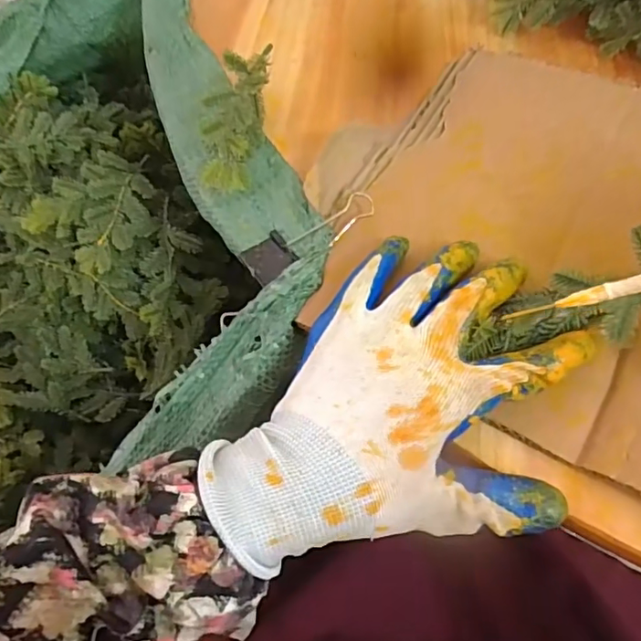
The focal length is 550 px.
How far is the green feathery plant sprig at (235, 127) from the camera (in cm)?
36.9
